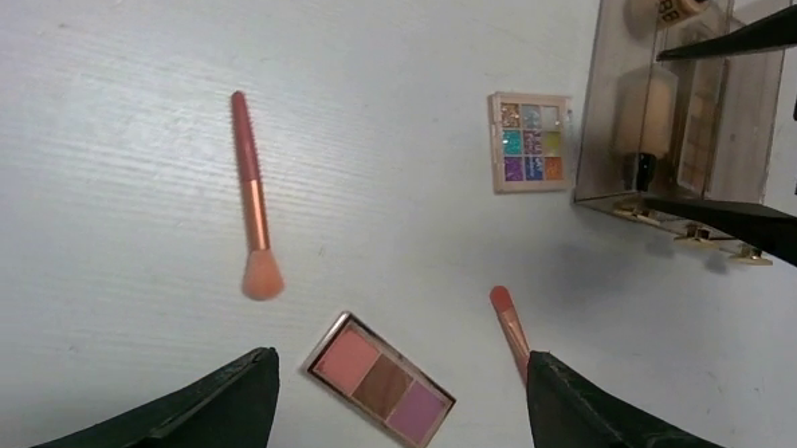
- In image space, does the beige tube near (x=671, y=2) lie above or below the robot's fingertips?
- Above
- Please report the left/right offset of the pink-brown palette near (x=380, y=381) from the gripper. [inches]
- Left 0.8 in
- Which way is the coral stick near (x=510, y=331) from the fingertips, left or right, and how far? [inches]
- Right 2.9 in
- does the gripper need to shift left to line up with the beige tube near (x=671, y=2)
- No
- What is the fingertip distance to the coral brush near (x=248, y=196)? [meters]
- 0.193 m
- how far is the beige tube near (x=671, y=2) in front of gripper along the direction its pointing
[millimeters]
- 354 mm
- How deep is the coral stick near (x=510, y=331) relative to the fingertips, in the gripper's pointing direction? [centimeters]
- 15.3 cm
